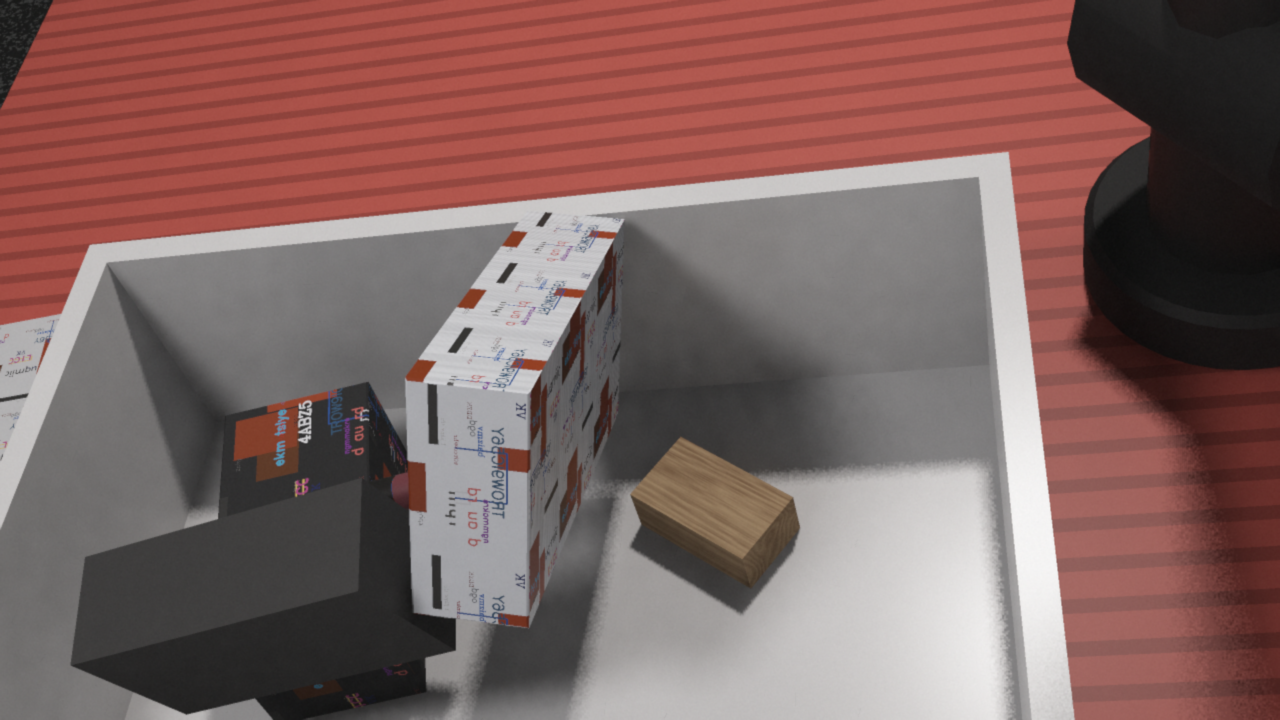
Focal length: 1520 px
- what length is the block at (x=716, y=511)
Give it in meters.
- 0.065 metres
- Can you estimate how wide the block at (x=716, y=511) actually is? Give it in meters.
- 0.040 metres
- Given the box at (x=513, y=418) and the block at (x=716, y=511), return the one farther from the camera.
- the block
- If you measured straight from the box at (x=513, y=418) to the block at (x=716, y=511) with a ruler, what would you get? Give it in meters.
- 0.176 metres
